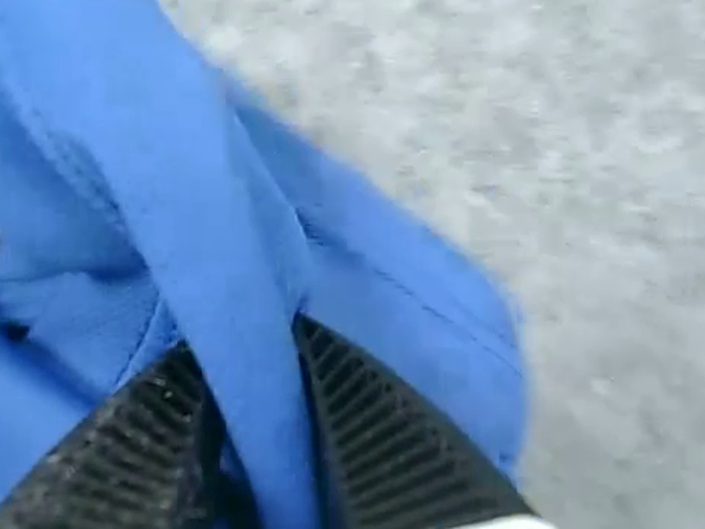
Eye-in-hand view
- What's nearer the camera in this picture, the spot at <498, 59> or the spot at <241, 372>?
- the spot at <241, 372>
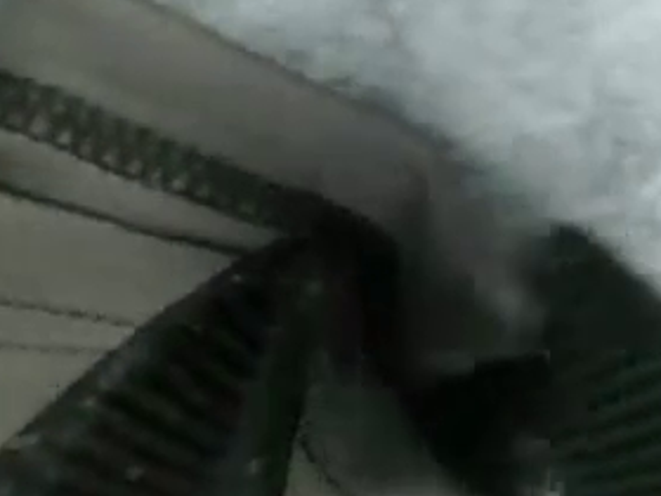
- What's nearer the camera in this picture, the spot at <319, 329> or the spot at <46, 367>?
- the spot at <319, 329>
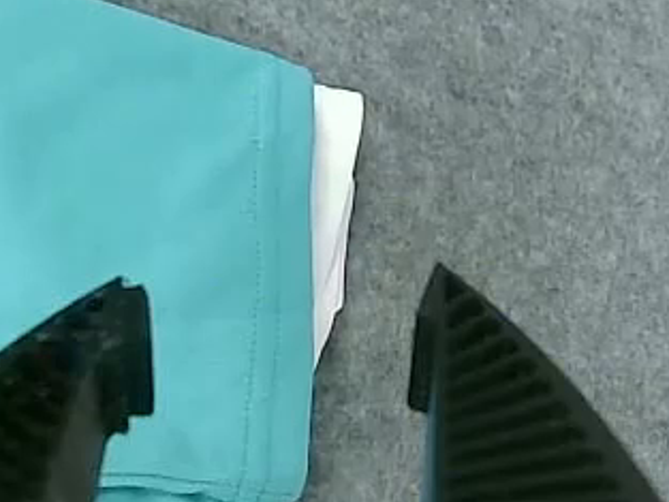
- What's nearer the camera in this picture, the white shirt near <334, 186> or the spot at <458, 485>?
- the spot at <458, 485>
